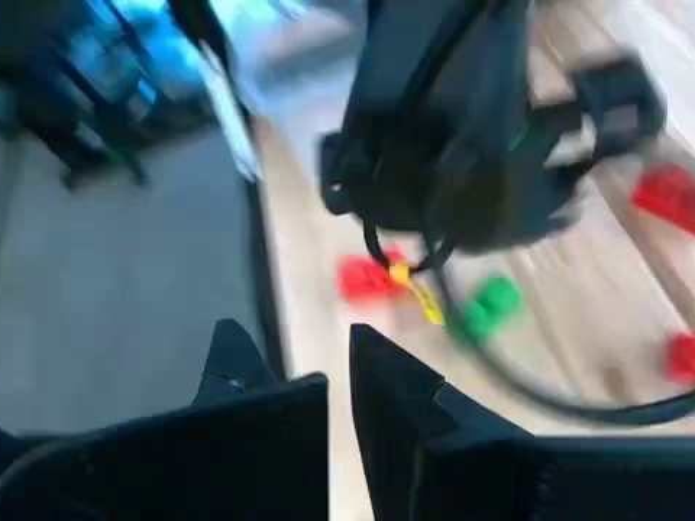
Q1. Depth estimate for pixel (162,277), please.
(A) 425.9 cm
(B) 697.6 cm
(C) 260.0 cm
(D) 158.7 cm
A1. (D) 158.7 cm

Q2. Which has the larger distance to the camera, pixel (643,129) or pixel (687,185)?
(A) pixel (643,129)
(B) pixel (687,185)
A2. (B) pixel (687,185)

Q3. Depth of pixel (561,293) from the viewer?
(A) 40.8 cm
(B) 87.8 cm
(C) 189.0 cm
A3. (A) 40.8 cm

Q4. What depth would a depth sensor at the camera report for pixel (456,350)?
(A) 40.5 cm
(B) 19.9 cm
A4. (A) 40.5 cm

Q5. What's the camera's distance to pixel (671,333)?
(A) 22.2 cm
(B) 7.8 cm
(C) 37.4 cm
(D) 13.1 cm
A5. (C) 37.4 cm

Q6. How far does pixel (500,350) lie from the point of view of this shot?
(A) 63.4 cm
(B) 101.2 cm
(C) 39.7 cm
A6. (C) 39.7 cm

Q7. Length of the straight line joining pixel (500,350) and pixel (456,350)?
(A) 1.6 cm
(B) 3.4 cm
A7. (B) 3.4 cm

